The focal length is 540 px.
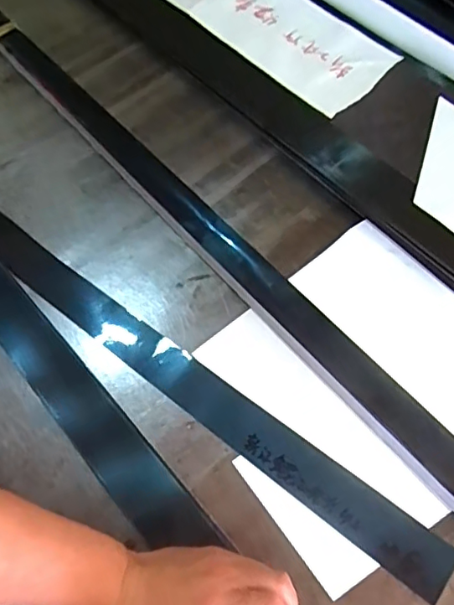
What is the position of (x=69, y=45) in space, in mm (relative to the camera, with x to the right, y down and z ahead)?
(-210, -347, 757)

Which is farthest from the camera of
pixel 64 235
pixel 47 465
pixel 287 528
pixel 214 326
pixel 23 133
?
pixel 23 133

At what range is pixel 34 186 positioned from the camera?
64.7 cm

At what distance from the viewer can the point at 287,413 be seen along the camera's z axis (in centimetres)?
49.6

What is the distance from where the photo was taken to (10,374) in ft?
1.781

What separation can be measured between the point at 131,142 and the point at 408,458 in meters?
0.479

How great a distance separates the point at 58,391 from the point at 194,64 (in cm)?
45.2

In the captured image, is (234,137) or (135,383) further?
(234,137)

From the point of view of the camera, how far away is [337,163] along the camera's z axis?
24.33 inches

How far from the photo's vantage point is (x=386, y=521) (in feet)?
1.462

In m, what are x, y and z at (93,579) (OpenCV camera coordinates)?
(-0.089, 0.185, 0.363)

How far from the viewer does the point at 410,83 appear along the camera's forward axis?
25.71 inches

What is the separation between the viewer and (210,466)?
1.577ft

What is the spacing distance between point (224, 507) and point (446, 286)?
0.313 metres

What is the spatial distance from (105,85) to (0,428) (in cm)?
44.7

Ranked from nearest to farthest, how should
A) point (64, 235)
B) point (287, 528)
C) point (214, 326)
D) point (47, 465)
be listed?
point (287, 528), point (47, 465), point (214, 326), point (64, 235)

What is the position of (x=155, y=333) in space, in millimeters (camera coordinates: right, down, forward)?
(-71, 31, 551)

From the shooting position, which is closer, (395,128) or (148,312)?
(148,312)

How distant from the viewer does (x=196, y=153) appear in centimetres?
65.7

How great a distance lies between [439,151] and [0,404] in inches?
20.94

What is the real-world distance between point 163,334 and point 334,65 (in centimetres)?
41.2

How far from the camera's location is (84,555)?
1.202 feet

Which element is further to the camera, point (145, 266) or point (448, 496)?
point (145, 266)
